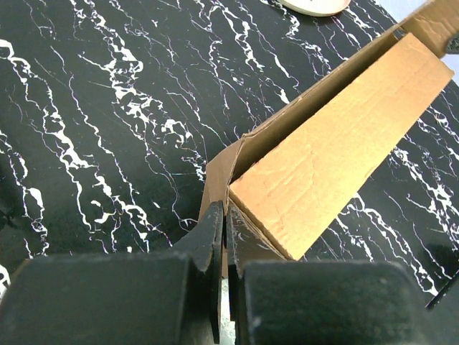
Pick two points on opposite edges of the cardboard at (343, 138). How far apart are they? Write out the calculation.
Real span ~ 6.2 cm
Opposite edges: (317, 112), (373, 169)
Span in pixels = sqrt((373 - 317)**2 + (169 - 112)**2) = 80 px
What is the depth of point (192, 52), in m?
0.448
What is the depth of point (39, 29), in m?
0.402
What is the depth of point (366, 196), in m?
0.413
